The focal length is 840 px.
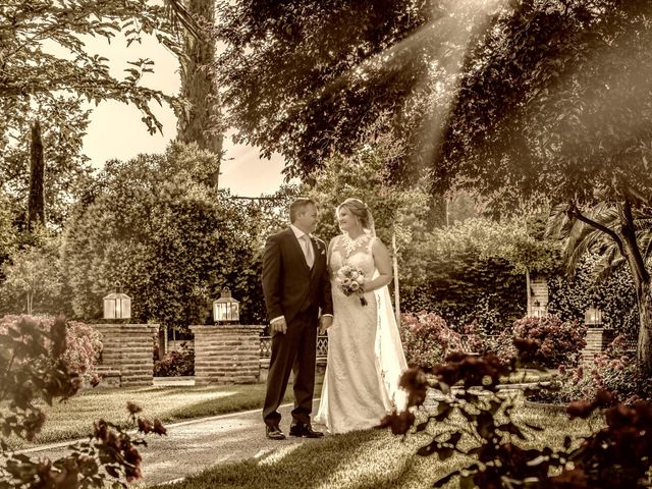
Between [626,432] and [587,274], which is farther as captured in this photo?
[587,274]

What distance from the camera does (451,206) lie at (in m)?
48.0

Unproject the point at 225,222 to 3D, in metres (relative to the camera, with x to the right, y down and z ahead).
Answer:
(-2.70, -0.59, 22.75)

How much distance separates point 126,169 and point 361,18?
15.8m

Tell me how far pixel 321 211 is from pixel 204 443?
54.1ft

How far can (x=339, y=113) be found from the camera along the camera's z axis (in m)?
8.63

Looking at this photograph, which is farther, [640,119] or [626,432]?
[640,119]

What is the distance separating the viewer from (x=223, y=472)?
5543 mm

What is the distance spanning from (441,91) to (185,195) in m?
14.5

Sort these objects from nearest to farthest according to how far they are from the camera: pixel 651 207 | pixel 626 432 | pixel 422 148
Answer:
pixel 626 432 → pixel 422 148 → pixel 651 207

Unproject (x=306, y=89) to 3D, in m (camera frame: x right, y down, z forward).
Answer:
(-0.20, -1.55, 8.40)

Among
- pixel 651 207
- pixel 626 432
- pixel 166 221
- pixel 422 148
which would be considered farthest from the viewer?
pixel 166 221

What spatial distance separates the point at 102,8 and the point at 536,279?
19715 millimetres

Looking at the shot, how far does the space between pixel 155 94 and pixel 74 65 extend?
1.34 metres

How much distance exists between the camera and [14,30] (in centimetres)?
756

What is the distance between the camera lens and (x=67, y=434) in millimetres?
8008

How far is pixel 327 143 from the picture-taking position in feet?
29.0

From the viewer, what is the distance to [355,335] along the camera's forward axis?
810 centimetres

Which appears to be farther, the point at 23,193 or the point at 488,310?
the point at 23,193

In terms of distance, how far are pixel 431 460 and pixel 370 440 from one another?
3.55 ft

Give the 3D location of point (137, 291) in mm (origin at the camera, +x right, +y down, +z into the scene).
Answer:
(-4865, 1220, 21734)

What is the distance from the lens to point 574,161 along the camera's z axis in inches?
283

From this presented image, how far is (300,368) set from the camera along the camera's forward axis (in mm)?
7582
